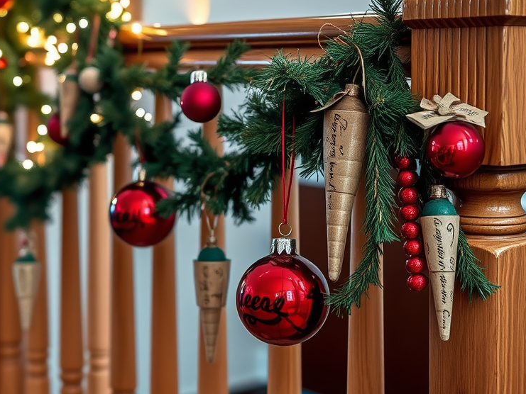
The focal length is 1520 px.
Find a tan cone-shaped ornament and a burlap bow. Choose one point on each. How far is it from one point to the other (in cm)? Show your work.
Tan cone-shaped ornament: at (341, 168), depth ≈ 126.3 cm
Burlap bow: at (446, 112), depth ≈ 122.2 cm
Gap in the image plane ≈ 9.2 cm
Depth gap = 126.3 - 122.2 = 4.1 cm
Total distance = √(gap in the image plane² + depth gap²) = √(9.2² + 4.1²) = 10.1 cm
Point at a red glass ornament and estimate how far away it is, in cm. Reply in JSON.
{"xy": [282, 296], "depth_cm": 129.7}
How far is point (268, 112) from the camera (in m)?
1.351
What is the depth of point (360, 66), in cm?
128.9
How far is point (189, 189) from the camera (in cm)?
156.6
